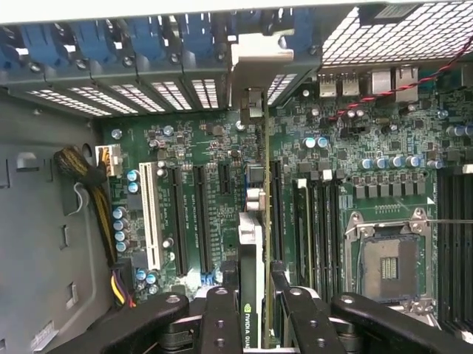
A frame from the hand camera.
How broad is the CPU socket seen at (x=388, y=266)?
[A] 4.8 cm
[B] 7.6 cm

[B]

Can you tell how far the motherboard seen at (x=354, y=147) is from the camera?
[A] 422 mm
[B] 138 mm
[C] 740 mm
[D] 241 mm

[D]

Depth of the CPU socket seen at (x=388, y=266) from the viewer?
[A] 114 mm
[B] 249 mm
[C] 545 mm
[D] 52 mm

[B]

